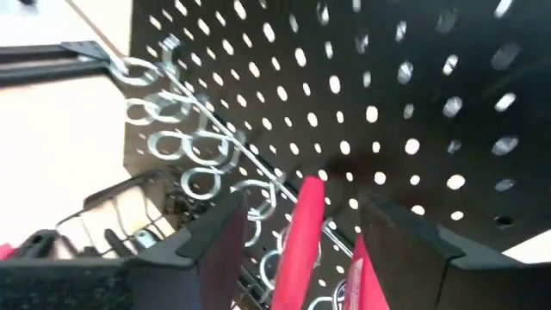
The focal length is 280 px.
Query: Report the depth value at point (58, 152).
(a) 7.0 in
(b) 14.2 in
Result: (b)
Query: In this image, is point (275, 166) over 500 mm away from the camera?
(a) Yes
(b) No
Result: (b)
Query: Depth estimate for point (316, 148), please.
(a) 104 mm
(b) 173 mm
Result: (b)
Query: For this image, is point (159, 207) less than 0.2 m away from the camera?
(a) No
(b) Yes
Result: (a)
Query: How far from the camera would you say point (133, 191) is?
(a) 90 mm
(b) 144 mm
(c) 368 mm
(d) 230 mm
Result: (c)
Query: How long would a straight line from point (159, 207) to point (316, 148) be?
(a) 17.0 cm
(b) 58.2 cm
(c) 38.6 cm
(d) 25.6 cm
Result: (d)
